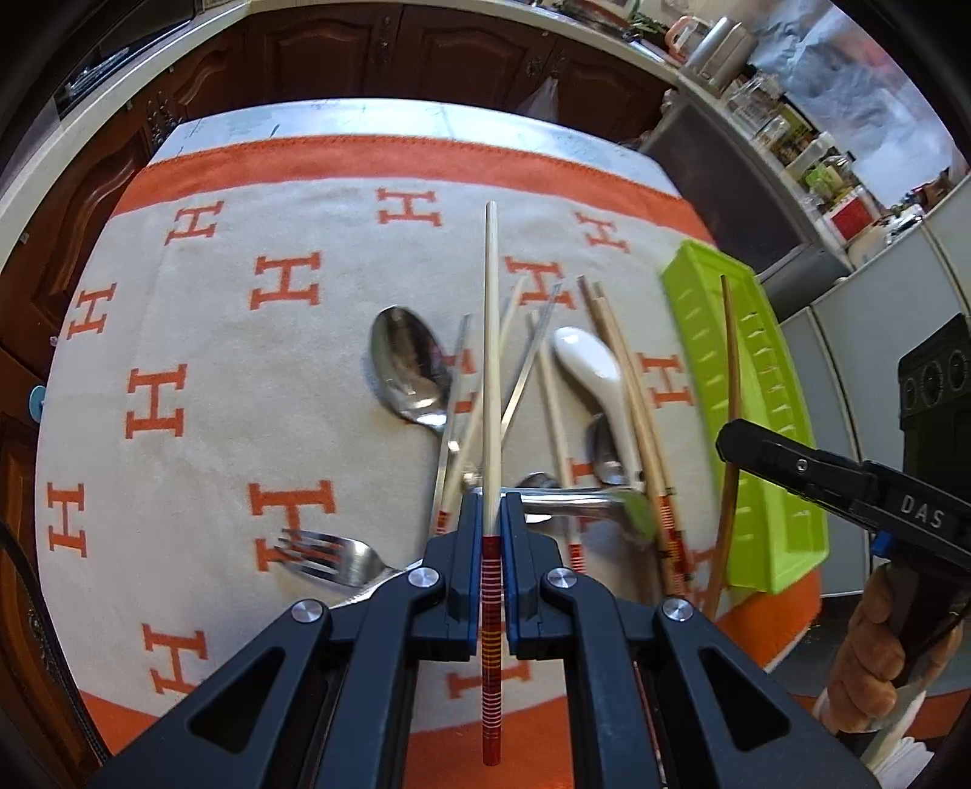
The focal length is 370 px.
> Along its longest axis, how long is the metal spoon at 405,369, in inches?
2.7
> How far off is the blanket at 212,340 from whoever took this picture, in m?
0.181
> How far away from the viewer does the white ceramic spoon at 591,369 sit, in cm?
22.5
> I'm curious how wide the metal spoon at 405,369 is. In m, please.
0.039
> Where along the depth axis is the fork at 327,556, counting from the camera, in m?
0.165
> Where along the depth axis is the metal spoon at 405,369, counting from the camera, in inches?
7.6
